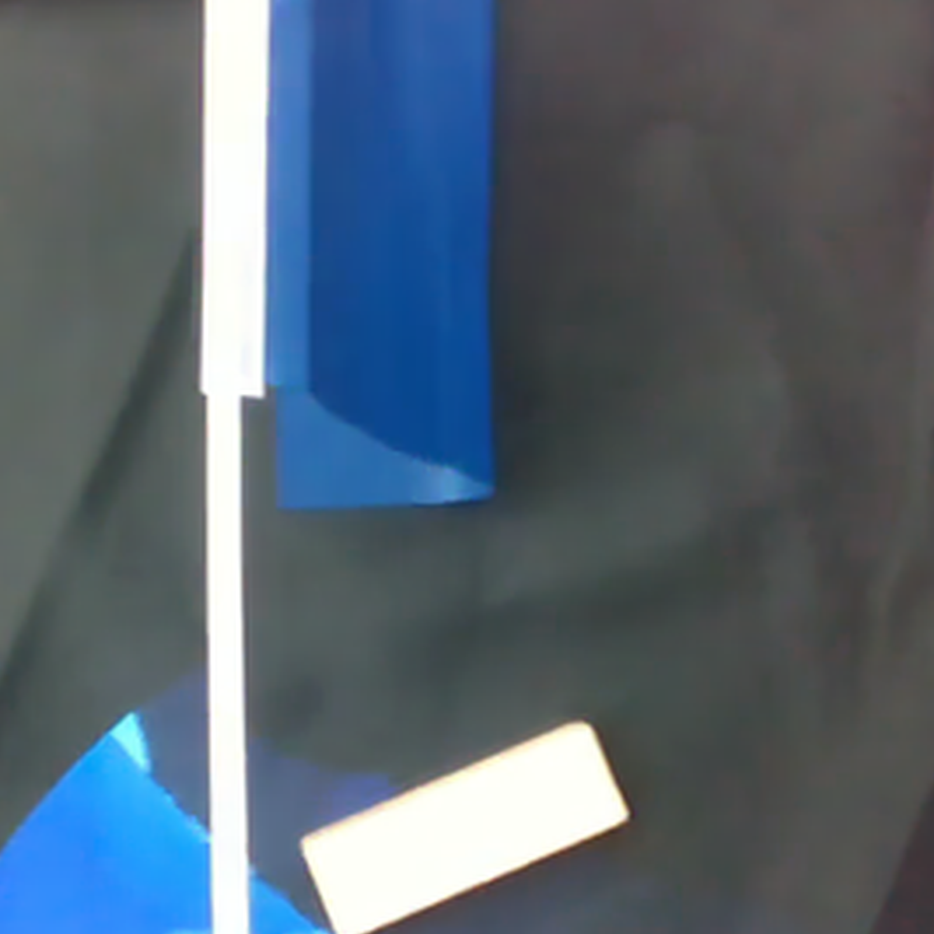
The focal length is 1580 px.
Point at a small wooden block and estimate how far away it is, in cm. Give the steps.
Position in the image: (470, 827)
Edges: (320, 892), (606, 769)
Span in pixels = √((606 - 320)² + (892 - 769)²) = 311 px
Real span ≈ 7.5 cm
Depth = focal length × real span / span in pixels = 1580 × 7.5 / 311 = 38.1 cm
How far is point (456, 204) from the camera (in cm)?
39.0
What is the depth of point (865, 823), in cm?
39.2
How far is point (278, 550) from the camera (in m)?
0.393
